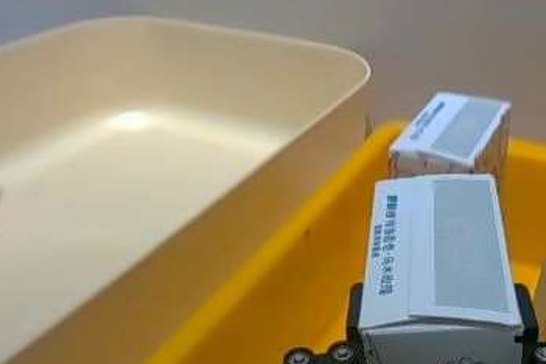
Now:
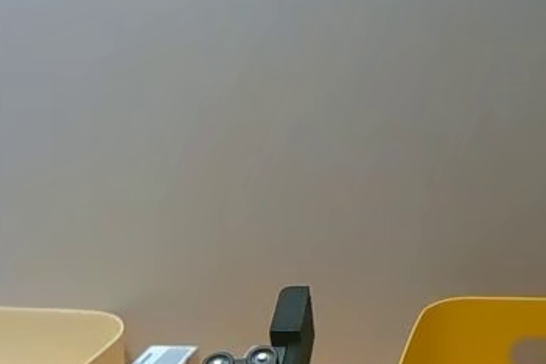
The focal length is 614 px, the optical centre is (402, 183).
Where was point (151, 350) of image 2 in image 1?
[441, 99]
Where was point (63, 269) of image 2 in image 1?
out of view
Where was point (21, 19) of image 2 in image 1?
out of view
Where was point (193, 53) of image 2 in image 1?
out of view
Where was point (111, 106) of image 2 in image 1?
out of view
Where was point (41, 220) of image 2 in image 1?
out of view
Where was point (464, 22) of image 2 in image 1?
out of view
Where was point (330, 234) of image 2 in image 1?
out of view
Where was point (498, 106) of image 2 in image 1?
out of view
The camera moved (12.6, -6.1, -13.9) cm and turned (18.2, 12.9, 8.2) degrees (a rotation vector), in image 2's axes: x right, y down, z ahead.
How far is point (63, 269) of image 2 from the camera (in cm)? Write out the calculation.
In image 1: out of view, so can't triangulate
Depth ≈ 53.1 cm
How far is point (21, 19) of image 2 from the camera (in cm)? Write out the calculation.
In image 1: out of view, so can't triangulate
Depth ≈ 47.7 cm
